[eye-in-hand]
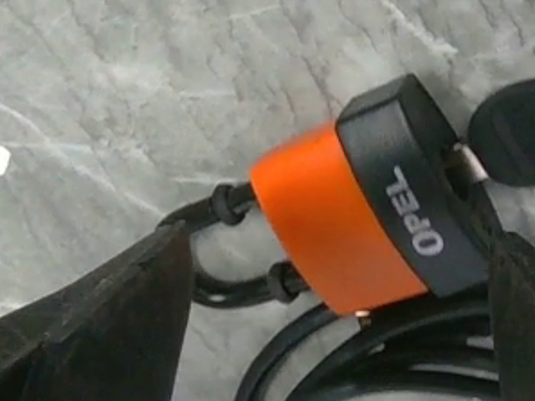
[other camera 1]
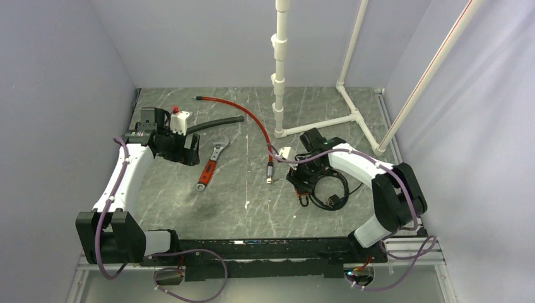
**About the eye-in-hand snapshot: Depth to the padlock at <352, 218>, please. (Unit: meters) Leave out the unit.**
0.164

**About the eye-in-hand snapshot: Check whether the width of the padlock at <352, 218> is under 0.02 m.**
Nope

